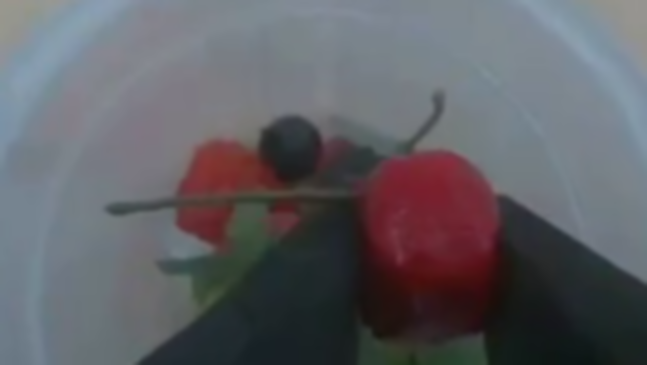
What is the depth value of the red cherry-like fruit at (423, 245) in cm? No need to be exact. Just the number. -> 9
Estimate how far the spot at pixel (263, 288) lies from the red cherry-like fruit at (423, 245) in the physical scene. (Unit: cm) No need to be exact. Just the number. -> 2
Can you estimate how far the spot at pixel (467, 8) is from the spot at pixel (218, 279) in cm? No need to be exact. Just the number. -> 6
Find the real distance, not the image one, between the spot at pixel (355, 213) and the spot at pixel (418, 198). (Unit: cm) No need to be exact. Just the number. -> 1
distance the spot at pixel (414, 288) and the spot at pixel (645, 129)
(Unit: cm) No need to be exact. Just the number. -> 5
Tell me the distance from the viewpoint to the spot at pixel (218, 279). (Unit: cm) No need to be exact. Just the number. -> 14
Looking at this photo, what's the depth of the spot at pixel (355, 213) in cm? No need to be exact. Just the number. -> 9
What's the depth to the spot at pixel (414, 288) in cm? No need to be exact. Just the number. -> 9
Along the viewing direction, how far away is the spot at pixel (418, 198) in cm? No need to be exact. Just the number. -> 9
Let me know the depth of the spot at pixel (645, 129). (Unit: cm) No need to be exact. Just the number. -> 11
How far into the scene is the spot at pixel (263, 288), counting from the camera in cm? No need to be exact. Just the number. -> 8
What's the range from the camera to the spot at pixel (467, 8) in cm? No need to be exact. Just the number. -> 12
